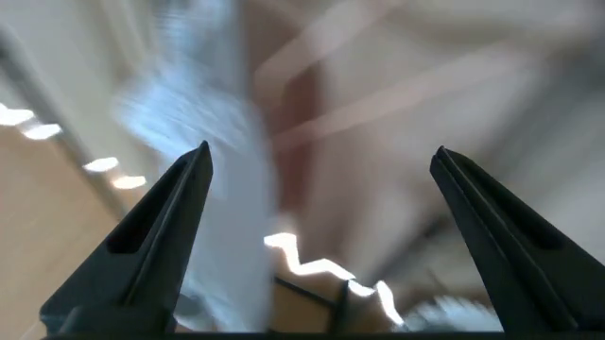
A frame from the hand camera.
> Tell me how far into the scene pixel [552, 90] sits, measured from the camera. Roughly is fine. Say it as you would aloud.
Thirty-three centimetres
> Check: pixel [531, 124] nearer than 30 centimetres to camera?
No
> What depth does the camera see pixel [314, 303] at? Roughly is fine. Say it as you would aloud.
One hundred six centimetres
> Tell me the distance between the camera and pixel [70, 163]. Roughly is fine. Say it as you would aloud.
One hundred twenty-three centimetres
> Say which is nearer to the lens: pixel [62, 191] or pixel [440, 42].
Pixel [440, 42]
> Report the depth value at pixel [585, 53]. Roughly is fine. Say it as you would aloud.
Twenty-nine centimetres
> Tell me how far it is between pixel [70, 163] and pixel [552, 90]. Roughly is fine. Say it as you would aloud.
One hundred fifty-two centimetres
